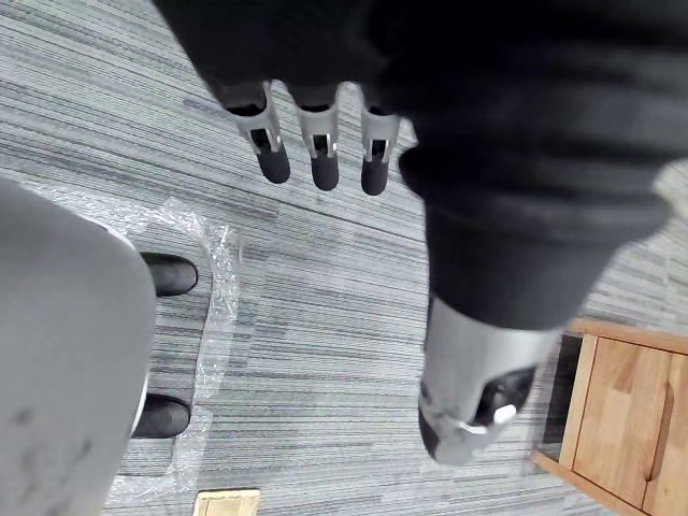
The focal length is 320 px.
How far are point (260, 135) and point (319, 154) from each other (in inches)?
1.33

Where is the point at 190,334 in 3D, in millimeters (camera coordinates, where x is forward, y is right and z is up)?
(524, -259, -106)

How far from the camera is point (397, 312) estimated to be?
2.212 ft

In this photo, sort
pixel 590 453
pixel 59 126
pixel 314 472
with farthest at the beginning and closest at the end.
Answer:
pixel 590 453 → pixel 314 472 → pixel 59 126

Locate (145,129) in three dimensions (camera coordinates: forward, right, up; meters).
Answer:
(0.497, -0.315, 0.213)

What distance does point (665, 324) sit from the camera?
116.0 centimetres

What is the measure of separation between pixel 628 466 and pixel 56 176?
1.20 m

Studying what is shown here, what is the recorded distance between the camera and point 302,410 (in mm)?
599

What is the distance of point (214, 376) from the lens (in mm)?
537

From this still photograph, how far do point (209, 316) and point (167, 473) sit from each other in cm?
26.4

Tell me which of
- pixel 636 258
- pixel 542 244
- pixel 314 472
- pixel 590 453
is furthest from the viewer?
pixel 636 258

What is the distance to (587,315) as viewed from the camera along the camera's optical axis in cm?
94.3

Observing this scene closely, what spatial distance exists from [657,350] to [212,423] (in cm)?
91.6

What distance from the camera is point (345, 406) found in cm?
63.2

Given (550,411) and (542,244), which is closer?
(542,244)

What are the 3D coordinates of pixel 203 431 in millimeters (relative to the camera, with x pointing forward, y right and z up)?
(539, -245, -268)

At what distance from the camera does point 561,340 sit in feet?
2.92

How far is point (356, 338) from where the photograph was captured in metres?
0.64

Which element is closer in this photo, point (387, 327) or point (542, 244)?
point (542, 244)

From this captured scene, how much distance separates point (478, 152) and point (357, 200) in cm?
59.3

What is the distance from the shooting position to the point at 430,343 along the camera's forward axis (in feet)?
0.28

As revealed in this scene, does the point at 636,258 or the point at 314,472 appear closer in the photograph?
the point at 314,472

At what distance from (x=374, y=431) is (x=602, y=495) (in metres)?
0.57
